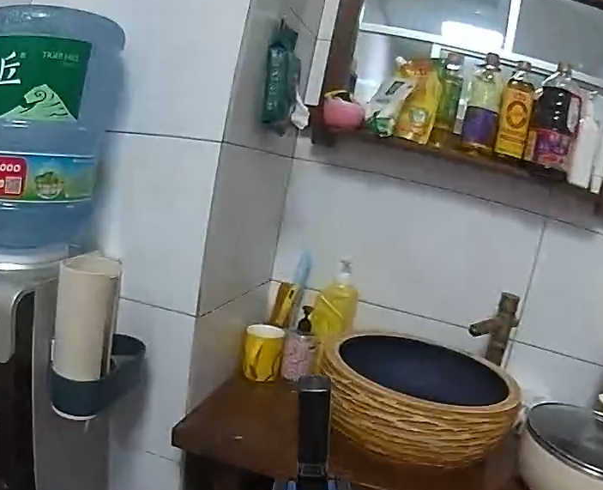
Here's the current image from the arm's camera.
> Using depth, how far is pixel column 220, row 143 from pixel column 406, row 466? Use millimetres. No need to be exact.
610 mm
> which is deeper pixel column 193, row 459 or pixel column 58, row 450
pixel column 193, row 459
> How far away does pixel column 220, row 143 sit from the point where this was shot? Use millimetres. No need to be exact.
836 mm
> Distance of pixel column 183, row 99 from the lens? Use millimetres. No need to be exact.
842 mm
